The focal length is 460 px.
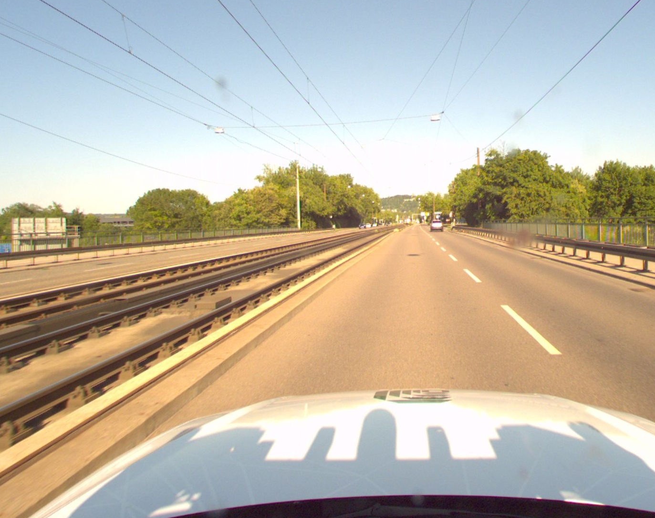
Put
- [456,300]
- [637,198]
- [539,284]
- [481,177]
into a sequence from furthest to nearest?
[637,198]
[481,177]
[539,284]
[456,300]

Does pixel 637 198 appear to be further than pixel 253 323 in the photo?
Yes

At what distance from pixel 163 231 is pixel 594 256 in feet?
108

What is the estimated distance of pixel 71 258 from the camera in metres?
25.7

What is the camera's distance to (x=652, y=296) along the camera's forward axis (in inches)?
319

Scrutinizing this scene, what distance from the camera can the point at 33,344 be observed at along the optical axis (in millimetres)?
6306

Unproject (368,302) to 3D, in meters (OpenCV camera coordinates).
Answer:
(0.82, 0.79, 8.70)

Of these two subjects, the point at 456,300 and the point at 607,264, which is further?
the point at 607,264

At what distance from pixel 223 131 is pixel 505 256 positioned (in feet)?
66.7

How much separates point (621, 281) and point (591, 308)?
13.3 feet

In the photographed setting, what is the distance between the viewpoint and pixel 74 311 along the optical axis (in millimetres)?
8375

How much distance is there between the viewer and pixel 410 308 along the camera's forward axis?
799 cm

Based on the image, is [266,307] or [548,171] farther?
[548,171]

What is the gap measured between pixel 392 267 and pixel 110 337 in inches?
355

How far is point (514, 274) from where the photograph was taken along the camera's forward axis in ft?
38.4

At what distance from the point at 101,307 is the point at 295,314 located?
334 centimetres

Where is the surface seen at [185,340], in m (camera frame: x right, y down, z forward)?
(-1.74, 1.00, 6.50)

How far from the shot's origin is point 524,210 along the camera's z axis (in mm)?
49611

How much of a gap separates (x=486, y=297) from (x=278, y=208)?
72454 millimetres

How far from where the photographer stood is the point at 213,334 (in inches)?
249

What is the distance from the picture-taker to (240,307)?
334 inches

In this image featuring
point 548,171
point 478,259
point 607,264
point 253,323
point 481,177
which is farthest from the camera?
point 481,177

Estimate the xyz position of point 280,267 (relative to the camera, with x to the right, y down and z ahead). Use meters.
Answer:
(-1.40, 0.23, 15.87)
